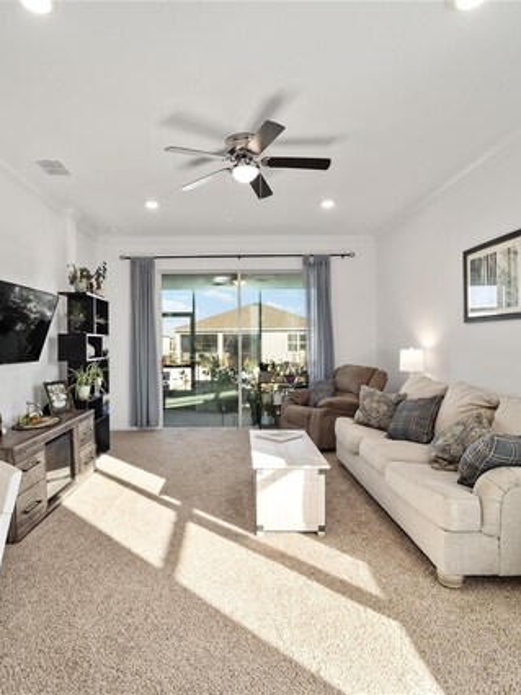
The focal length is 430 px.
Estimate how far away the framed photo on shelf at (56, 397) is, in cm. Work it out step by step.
Edges: (54, 380), (60, 413)
True size ≈ 31.8 cm
Size in the image = sqrt((60 - 54)^2 + (413 - 380)^2) = 34 px
Distance from the camera = focal length * true size / size in the image = 430 * 31.8 / 34 = 402.2 cm
